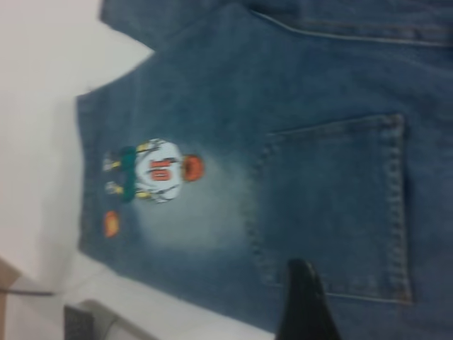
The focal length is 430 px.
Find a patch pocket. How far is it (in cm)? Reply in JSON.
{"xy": [328, 209], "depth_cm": 30.4}
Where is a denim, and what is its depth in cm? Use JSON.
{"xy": [313, 118], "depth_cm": 31.1}
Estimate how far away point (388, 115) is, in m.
0.27
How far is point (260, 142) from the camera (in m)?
0.34
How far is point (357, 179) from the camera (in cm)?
28.8
